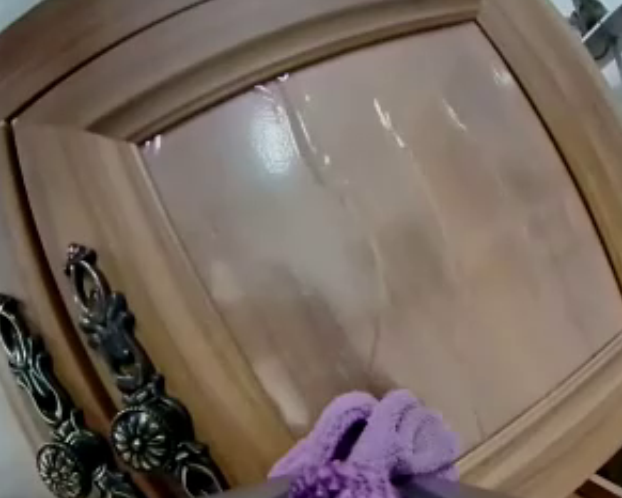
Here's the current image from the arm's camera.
**Question:** How much distance separates the camera from the point at (563, 88) (centimeters)? Leave out the unit.
**Answer:** 12.9

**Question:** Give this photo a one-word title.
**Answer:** Cleaning

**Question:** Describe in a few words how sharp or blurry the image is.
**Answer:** Somewhat soft and blurry

**Question:** How far do you reckon the point at (620, 174) is from the ornate handles @ (135, 428) (centimeters)? Leave out the unit.
**Answer:** 23.3

**Question:** Can you tell how far the point at (473, 191) is from the camera (centimeters)? Leave out the unit.
**Answer:** 12.5

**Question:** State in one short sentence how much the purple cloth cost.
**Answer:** The photo can't show what the purple cloth cost.

**Question:** Which is at a greater distance from the camera, the ornate handles @ (135, 428) or the point at (330, 178)?
**Answer:** point at (330, 178)

